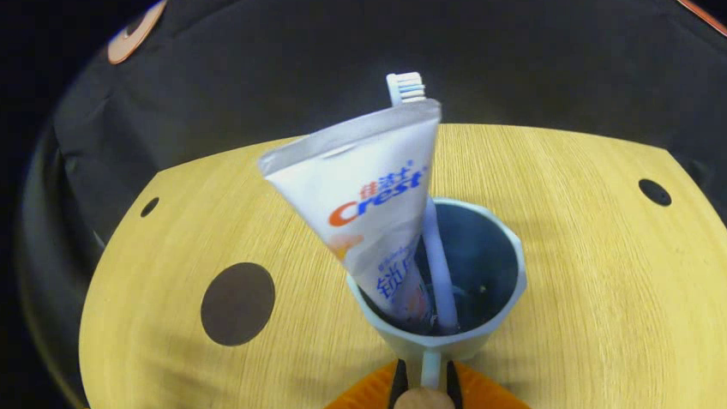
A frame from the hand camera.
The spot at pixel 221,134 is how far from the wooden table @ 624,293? I'd say 641 millimeters.
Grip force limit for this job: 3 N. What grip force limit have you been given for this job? 3 N
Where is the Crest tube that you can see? In the cup
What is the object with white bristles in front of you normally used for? Brushing teeth
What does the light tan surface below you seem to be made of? It seems to be made of wood or a wood-look board.
